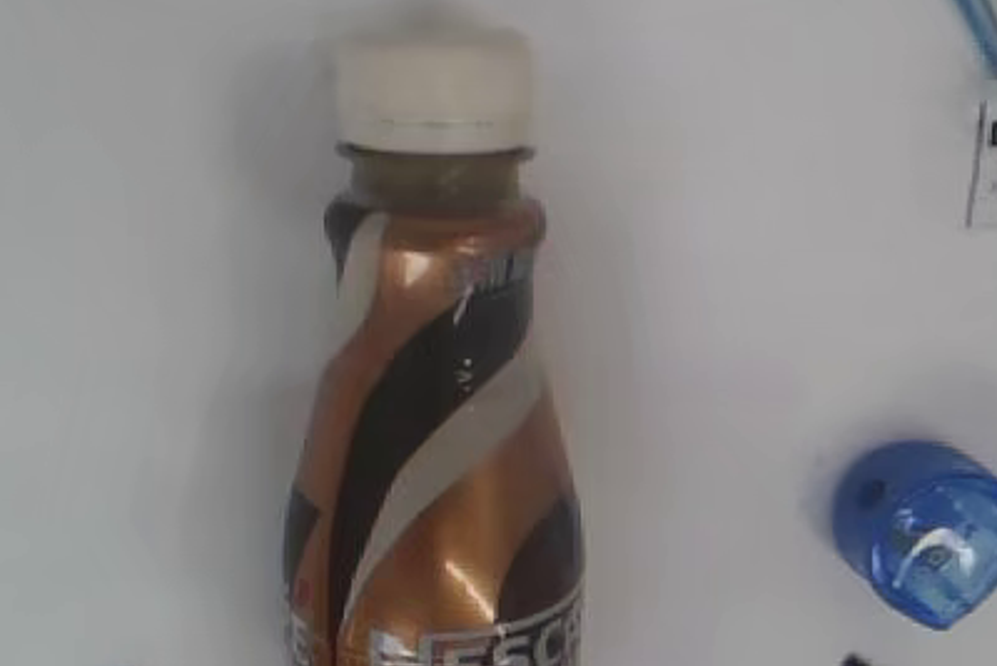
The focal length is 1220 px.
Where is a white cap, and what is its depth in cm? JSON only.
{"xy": [432, 91], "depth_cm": 18.5}
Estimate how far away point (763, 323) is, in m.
0.256
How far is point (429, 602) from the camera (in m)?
0.205
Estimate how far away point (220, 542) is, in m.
0.254
